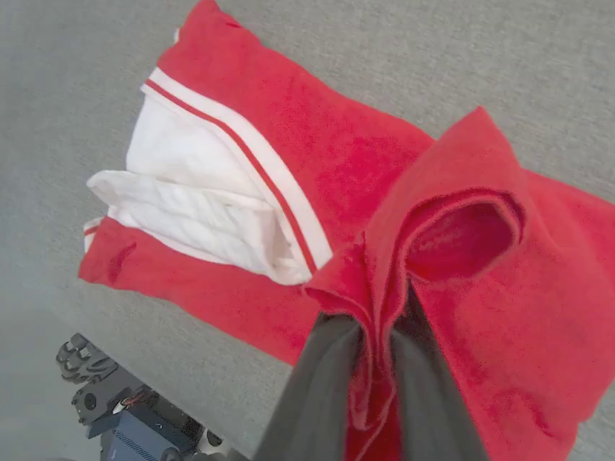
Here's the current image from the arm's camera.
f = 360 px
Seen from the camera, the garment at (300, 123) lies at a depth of 19 cm.
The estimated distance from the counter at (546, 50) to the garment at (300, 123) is 13 cm.
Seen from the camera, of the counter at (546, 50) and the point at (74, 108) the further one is the point at (74, 108).
